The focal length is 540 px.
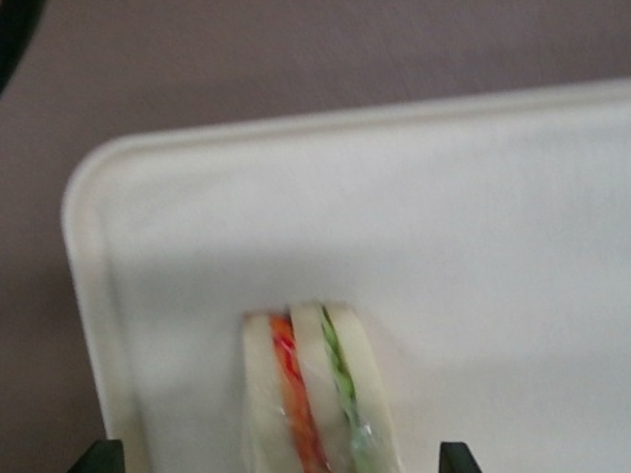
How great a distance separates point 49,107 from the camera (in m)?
0.220

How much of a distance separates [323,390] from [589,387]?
13.1 centimetres

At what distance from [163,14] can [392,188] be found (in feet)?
0.366

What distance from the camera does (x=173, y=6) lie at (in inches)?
8.43

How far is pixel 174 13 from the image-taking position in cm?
21.5

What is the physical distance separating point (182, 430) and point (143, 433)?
1.7 centimetres

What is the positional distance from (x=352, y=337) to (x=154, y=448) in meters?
0.107

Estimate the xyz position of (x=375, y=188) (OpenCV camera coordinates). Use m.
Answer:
(0.025, -0.019, 0.220)

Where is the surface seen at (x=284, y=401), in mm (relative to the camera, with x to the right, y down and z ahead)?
(-11, 55, 178)

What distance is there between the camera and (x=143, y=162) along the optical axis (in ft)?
0.719

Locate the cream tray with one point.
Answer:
[573, 284]

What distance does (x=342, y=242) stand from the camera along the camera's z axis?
223 mm

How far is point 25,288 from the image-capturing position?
22.9 cm

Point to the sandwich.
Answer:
(316,472)

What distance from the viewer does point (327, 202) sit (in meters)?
0.221

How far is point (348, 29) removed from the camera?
21.5 centimetres
